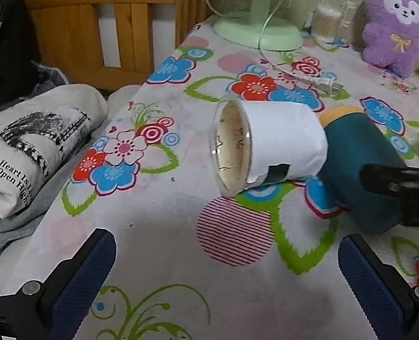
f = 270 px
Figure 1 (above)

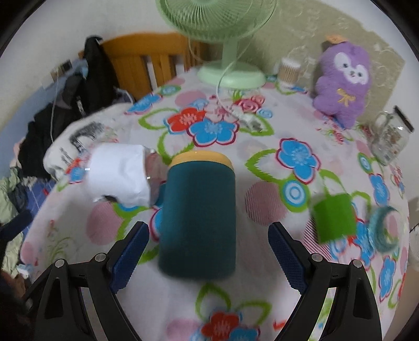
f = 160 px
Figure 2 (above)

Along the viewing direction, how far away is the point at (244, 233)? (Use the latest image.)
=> 6.3 inches
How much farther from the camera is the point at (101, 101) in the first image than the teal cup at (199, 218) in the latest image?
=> 16.5 inches
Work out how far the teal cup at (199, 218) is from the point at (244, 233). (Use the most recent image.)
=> 2.7 inches
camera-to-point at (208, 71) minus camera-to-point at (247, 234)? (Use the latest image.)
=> 6.4 inches
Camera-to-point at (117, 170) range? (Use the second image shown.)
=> 5.1 inches
